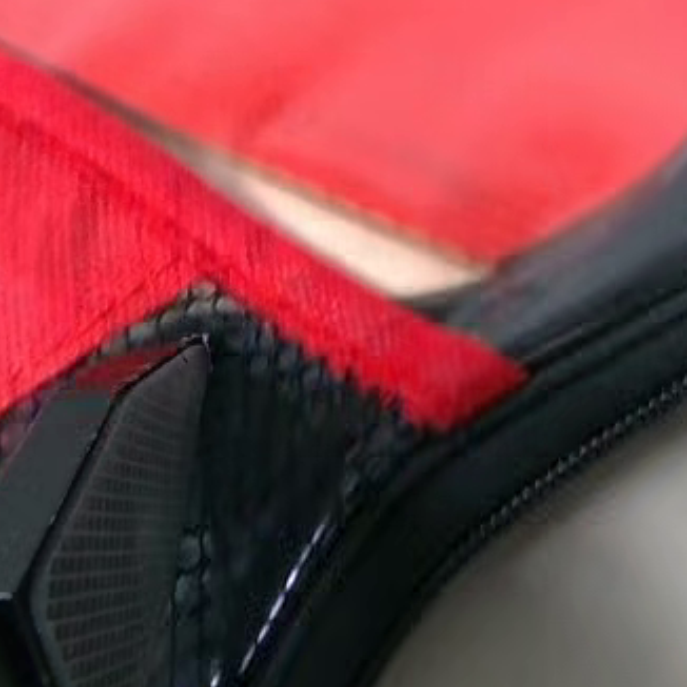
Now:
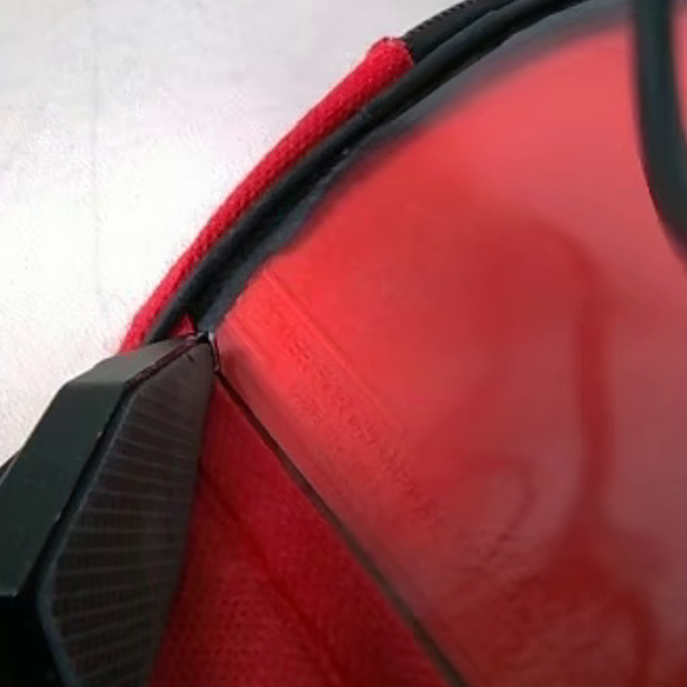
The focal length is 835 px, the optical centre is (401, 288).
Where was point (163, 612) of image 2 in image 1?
on the gripper
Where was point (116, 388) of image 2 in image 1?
on the gripper
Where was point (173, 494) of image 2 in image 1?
on the gripper
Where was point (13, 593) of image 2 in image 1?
on the gripper
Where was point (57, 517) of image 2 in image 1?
on the gripper
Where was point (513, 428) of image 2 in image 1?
out of view
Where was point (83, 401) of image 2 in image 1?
on the gripper
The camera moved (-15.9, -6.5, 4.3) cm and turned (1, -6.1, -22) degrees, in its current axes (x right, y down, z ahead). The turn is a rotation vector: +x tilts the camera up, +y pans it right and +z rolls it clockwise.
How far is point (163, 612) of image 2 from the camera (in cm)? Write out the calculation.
Match in image 1: it moves with the camera, so can't triangulate
Depth by eye: about 7.8 cm
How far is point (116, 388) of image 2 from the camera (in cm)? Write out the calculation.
Match in image 1: it moves with the camera, so can't triangulate
Depth by eye: about 7.7 cm
